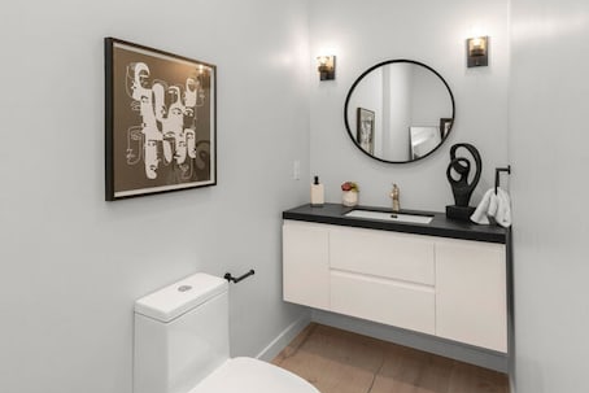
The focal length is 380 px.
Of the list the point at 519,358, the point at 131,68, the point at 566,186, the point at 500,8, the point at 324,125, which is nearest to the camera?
the point at 566,186

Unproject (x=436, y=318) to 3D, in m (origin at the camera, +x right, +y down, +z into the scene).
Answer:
(0.76, 0.65, 2.18)

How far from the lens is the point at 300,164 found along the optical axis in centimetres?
277

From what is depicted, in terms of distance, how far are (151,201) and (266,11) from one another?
1.43 meters

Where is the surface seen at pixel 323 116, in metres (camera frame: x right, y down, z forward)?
(0.21, -0.61, 2.83)

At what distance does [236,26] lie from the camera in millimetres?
1998

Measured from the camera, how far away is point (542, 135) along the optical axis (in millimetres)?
785

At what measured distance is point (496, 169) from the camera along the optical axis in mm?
2201

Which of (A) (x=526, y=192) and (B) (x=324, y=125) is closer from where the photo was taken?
(A) (x=526, y=192)

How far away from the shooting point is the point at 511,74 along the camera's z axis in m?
1.87

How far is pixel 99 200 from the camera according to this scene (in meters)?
1.33

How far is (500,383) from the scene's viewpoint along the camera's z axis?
7.74 ft

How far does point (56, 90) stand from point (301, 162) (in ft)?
5.98

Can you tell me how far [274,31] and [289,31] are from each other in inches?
8.6

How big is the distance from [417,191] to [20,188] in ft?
7.26

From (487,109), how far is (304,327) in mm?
1932

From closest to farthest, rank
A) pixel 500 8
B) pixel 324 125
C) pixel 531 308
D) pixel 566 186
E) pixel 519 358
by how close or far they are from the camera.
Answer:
pixel 566 186
pixel 531 308
pixel 519 358
pixel 500 8
pixel 324 125

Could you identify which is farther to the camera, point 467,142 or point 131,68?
point 467,142

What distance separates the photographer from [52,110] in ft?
3.77

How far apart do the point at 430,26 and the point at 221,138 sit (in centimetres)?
157

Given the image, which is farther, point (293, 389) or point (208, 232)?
point (208, 232)

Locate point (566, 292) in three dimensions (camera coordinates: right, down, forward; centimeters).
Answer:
(38, 13, 58)

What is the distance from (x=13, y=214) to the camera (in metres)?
1.08
